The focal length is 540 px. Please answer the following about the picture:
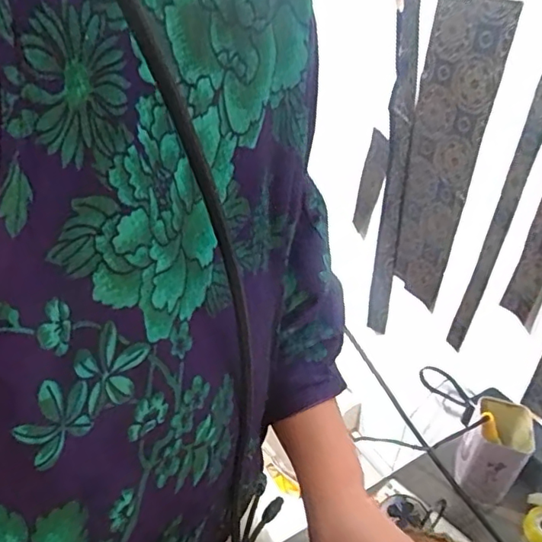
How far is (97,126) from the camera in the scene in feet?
0.577

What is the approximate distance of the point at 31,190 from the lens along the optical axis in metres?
0.164

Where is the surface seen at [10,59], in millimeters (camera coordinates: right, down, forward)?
(-72, -57, 151)

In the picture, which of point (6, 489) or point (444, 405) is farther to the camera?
point (444, 405)

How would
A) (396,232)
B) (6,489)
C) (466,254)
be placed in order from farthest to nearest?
(396,232), (466,254), (6,489)

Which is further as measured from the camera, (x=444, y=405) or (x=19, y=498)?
(x=444, y=405)

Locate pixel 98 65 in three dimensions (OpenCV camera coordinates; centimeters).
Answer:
(-5.4, -6.3, 17.3)

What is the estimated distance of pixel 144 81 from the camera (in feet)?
0.613

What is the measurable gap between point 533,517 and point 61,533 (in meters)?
0.632

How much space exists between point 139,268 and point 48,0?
3.30 inches

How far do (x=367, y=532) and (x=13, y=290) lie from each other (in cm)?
29.7

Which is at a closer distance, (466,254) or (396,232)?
(466,254)

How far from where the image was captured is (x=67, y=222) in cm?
17.5

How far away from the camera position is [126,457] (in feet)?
0.678

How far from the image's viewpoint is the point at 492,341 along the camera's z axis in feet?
2.512

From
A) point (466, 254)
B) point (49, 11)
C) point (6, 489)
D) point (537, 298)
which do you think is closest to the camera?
point (49, 11)

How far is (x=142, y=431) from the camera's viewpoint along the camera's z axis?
0.208 meters

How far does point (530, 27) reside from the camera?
61.6 cm

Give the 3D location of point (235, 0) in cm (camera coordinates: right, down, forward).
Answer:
(-1.3, -9.5, 20.5)

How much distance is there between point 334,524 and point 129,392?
23.3 cm

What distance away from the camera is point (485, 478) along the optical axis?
643 mm

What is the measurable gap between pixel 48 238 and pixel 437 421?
83.6 cm

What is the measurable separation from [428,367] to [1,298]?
2.543 ft
